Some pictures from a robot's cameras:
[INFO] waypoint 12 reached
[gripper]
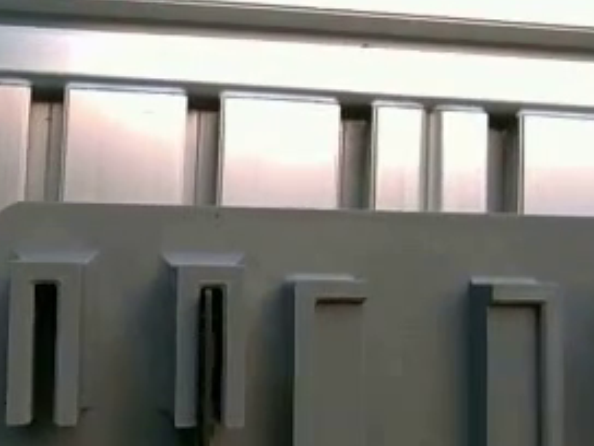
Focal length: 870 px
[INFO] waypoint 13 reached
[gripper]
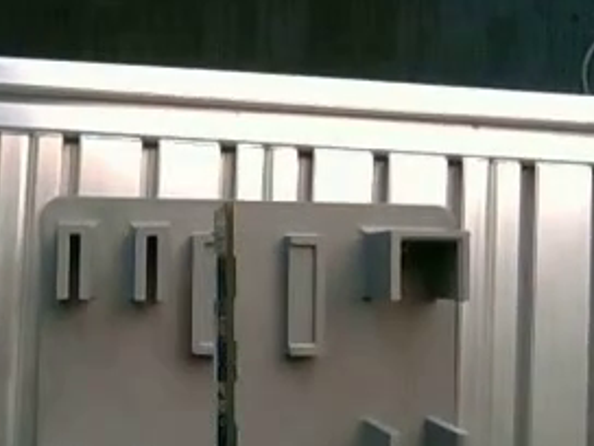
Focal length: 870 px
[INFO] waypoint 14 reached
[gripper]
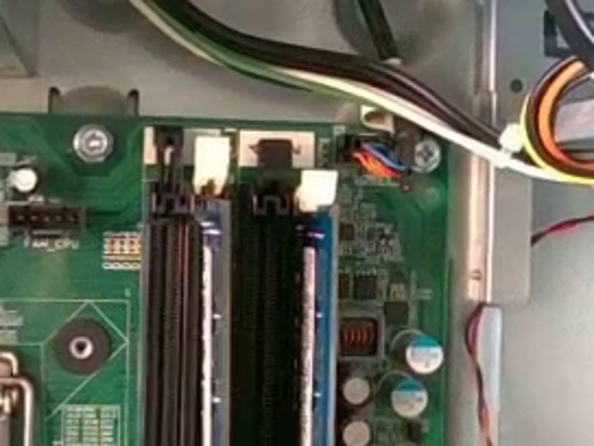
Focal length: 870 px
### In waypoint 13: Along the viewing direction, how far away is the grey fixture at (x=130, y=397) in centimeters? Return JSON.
{"answer_cm": 41.5}

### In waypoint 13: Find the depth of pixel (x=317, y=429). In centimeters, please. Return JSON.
{"answer_cm": 43.4}

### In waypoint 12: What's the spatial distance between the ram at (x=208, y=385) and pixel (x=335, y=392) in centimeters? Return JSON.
{"answer_cm": 3.5}

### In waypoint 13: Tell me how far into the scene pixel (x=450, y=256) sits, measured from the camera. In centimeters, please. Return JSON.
{"answer_cm": 42.3}

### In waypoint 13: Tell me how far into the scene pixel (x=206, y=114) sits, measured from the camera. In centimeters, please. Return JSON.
{"answer_cm": 43.8}

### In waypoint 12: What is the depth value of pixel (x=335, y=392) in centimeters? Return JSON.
{"answer_cm": 20.7}

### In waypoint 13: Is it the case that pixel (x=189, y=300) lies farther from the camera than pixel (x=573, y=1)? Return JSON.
{"answer": false}

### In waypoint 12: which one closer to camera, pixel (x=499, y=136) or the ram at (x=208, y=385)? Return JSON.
{"answer": "ram at (x=208, y=385)"}

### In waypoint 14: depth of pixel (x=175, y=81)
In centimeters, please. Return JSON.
{"answer_cm": 19.4}

